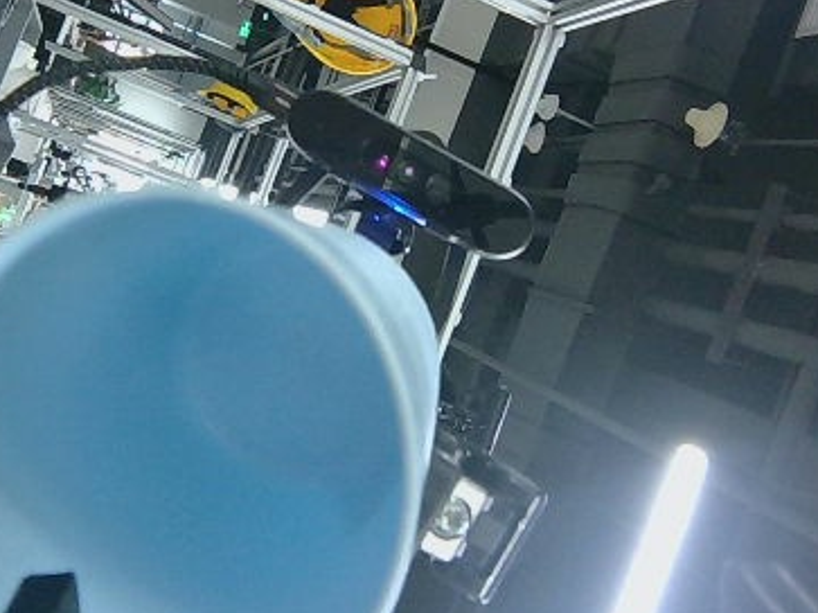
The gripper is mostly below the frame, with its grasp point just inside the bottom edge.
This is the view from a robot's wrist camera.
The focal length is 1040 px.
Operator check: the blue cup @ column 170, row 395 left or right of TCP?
left

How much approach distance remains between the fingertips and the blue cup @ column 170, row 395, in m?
0.050 meters

